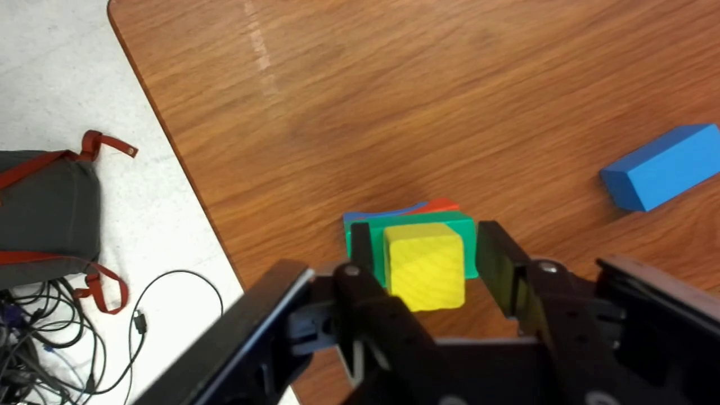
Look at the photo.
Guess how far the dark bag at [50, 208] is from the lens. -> 34.7 in
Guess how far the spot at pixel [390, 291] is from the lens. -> 6.3 in
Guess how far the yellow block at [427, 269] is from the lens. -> 6.1 in
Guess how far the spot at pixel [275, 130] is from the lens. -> 10.6 in
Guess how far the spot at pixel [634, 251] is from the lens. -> 11.2 in
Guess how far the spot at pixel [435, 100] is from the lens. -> 10.6 in
